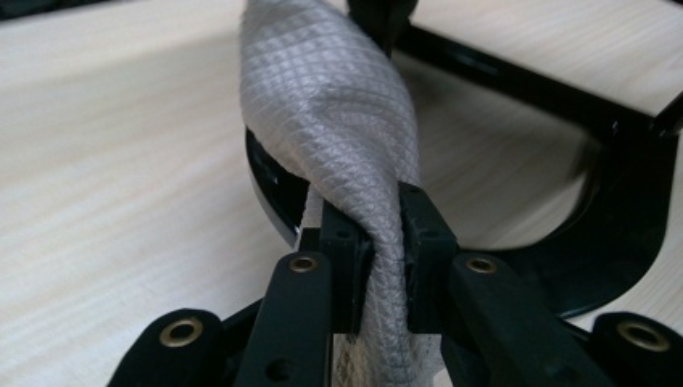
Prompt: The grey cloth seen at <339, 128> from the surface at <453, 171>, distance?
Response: Going straight from the grey cloth seen at <339, 128> to the surface at <453, 171> covers 15.0 cm.

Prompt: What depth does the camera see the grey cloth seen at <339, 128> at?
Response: Measured from the camera, the grey cloth seen at <339, 128> is 9.3 cm away.

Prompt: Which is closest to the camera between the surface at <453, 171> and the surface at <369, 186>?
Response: Of the surface at <453, 171> and the surface at <369, 186>, the shallower in depth is the surface at <369, 186>.

